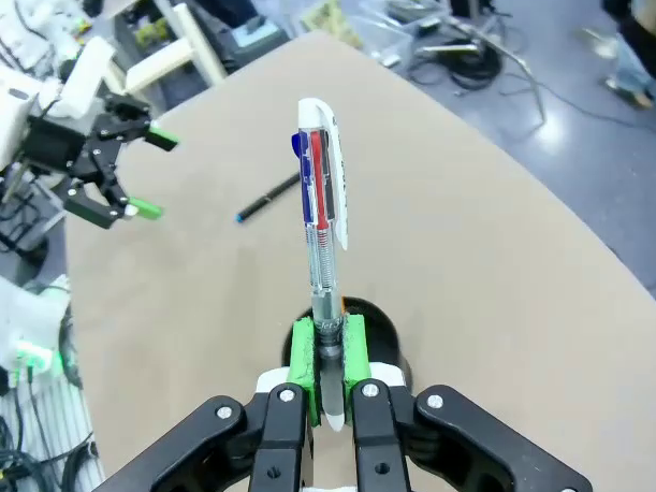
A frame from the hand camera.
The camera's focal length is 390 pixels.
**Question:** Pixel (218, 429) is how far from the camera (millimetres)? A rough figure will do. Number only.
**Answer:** 84

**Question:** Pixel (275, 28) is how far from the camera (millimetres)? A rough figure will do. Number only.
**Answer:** 1680

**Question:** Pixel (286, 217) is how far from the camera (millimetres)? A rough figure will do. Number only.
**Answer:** 441

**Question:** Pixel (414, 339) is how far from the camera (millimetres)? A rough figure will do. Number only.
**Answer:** 336

